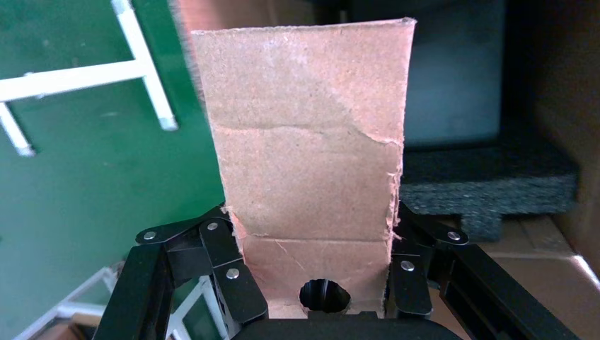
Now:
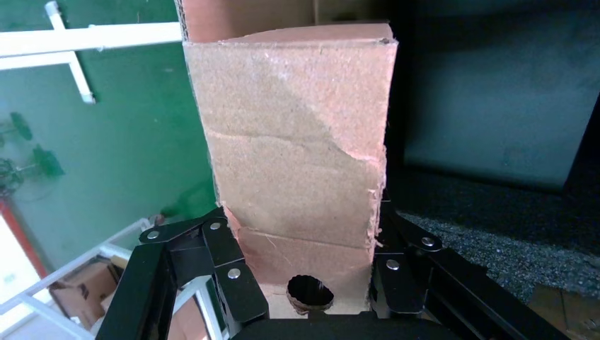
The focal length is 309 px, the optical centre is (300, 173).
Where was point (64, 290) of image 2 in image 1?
out of view
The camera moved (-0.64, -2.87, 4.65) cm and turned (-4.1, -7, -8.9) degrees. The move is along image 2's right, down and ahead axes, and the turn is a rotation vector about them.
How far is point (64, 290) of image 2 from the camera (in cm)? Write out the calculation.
Same point in image 1: out of view, so can't triangulate
Depth: about 164.5 cm
